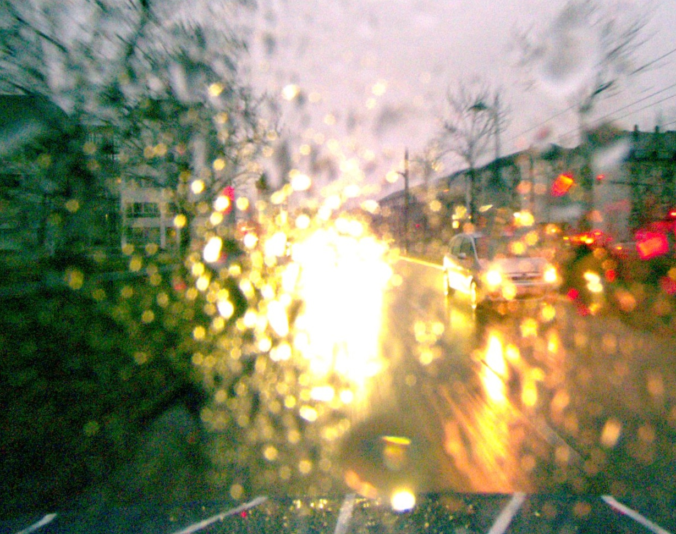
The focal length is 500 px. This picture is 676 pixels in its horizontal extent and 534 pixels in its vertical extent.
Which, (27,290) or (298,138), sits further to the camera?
(298,138)

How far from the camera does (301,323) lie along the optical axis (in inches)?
401

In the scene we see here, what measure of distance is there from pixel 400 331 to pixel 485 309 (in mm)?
2756

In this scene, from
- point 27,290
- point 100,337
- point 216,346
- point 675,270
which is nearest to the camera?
point 216,346

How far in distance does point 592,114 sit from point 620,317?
19.1ft

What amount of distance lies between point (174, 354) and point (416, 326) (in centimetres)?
430

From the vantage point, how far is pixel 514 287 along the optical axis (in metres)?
10.6

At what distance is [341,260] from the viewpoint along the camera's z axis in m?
22.6

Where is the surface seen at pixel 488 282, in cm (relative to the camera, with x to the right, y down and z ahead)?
(327, 33, 1072)

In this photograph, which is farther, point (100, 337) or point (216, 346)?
point (100, 337)

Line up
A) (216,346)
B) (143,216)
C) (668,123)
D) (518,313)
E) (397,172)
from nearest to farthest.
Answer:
(216,346) < (518,313) < (668,123) < (397,172) < (143,216)

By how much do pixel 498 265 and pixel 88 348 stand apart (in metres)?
7.95

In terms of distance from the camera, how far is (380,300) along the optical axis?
13.2m

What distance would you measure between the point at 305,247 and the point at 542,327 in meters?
44.4

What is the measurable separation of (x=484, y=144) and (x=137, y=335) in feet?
55.0

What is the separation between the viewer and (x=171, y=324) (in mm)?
9038

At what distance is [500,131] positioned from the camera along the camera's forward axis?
20888mm

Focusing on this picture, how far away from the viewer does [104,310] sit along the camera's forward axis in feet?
35.3

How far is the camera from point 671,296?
11.1 metres

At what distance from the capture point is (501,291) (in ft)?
35.0

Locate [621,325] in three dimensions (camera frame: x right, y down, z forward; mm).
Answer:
(4874, 981, 8495)

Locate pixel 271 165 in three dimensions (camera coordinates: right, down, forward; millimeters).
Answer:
(-2895, -4554, 22296)

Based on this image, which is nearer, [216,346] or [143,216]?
[216,346]
